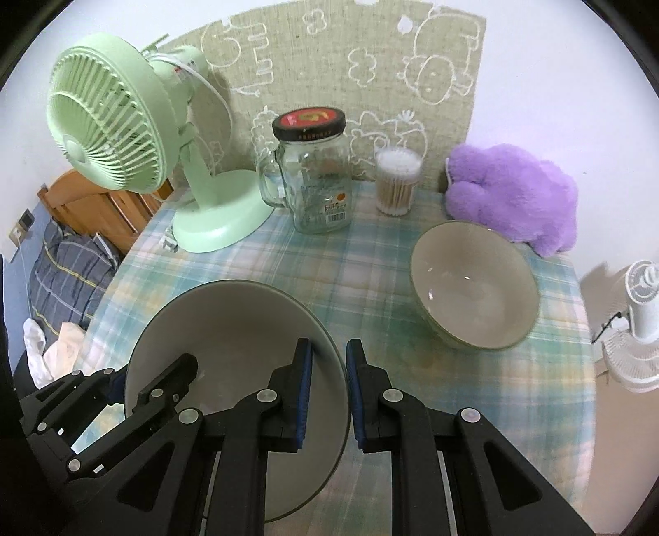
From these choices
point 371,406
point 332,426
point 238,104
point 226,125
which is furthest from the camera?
point 226,125

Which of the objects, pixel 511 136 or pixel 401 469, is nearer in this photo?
pixel 401 469

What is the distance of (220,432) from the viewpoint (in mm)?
65

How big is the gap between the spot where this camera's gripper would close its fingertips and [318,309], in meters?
0.124

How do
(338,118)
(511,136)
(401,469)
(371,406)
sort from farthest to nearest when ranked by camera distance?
1. (511,136)
2. (338,118)
3. (371,406)
4. (401,469)

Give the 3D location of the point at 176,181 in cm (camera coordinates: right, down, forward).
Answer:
(-32.4, -21.6, 44.4)

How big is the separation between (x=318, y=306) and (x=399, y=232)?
0.138 m

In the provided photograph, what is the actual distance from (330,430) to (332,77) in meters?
0.356

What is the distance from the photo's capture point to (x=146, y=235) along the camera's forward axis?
345 mm

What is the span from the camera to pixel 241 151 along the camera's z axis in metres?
0.367

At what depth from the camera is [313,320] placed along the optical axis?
0.114 meters

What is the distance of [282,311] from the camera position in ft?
0.414

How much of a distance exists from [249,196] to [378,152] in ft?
0.604

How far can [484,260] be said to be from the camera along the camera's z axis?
0.209 m

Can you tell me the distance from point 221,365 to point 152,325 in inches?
2.02

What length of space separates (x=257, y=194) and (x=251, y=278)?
13.1 cm

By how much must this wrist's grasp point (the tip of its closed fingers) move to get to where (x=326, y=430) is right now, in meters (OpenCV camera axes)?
(-0.001, 0.032, -0.025)

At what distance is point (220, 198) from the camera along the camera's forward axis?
1.098 ft

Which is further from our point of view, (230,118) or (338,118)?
(230,118)

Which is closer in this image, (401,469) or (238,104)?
(401,469)

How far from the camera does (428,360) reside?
214 millimetres

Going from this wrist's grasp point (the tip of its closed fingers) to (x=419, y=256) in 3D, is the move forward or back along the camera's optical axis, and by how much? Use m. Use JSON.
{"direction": "forward", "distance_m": 0.071}

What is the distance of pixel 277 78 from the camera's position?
25.4cm

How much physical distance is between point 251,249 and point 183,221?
126 mm

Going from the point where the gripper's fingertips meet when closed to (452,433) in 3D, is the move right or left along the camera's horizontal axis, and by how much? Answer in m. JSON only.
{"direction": "right", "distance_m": 0.039}

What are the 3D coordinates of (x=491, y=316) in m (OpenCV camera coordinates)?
(0.155, 0.032, 0.202)

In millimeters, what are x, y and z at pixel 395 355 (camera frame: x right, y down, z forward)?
(62, 67, 220)
